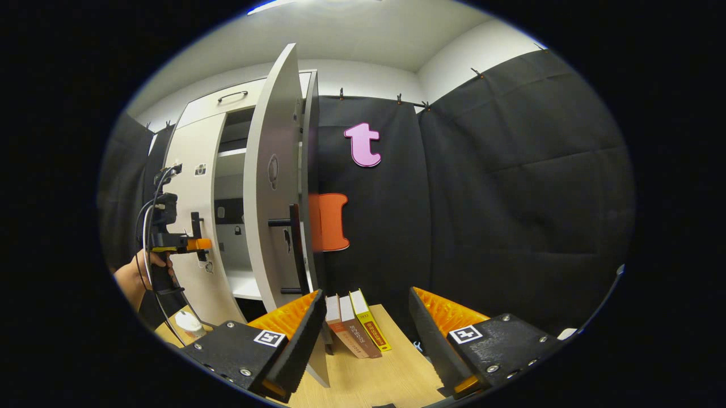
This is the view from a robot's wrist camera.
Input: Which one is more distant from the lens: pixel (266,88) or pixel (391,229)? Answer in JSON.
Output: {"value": "pixel (391,229)"}
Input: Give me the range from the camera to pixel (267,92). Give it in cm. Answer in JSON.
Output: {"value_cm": 16}
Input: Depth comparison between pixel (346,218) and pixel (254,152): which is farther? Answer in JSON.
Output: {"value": "pixel (346,218)"}
